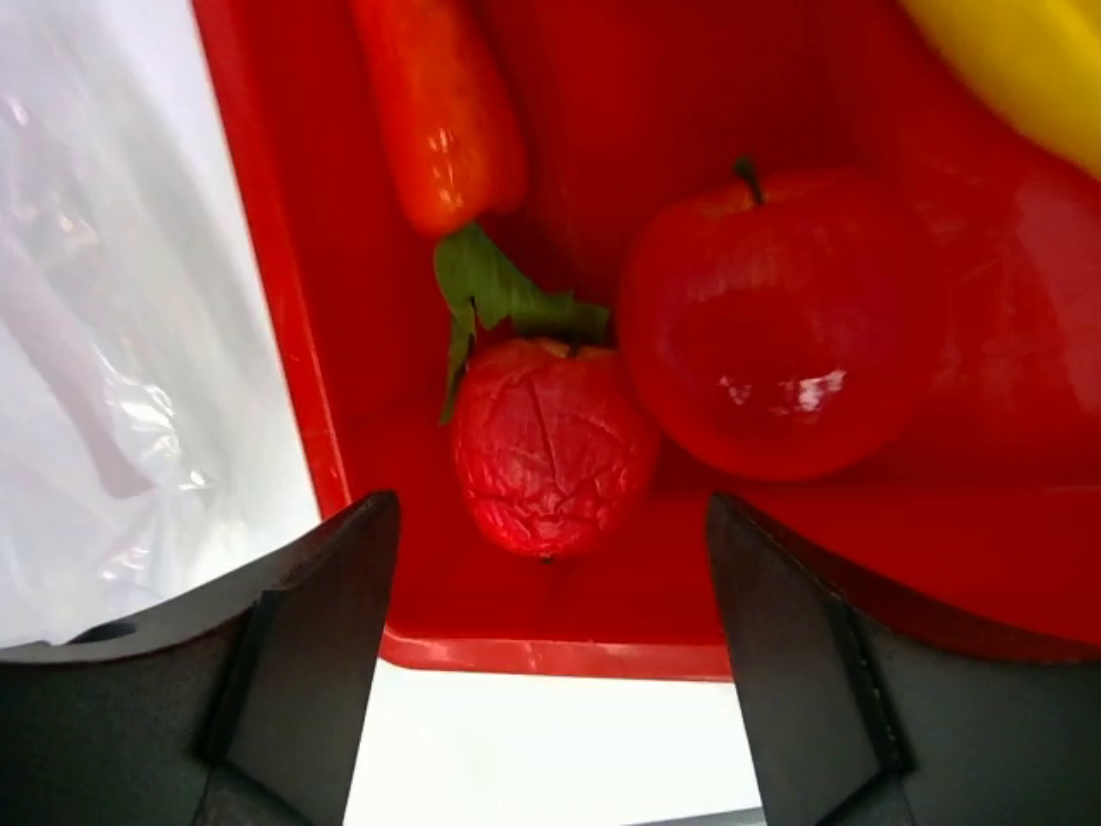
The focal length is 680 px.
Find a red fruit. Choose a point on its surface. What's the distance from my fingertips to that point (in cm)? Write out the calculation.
Where the fingertips would meet: at (549, 508), depth: about 14.9 cm
Red fruit: at (556, 443), depth: about 18.0 cm
Ahead = object depth - fingertip depth = 18.0 - 14.9 = 3.1 cm
Right of the fingertips: about 0.2 cm
Down from the fingertips: about -1.3 cm
Straight-line distance = sqrt(ahead^2 + right^2 + down^2) = sqrt(3.1^2 + 0.2^2 + (-1.3)^2) = 3.4 cm
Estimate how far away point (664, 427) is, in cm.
18.2
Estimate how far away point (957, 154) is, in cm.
18.9
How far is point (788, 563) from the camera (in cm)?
9.9
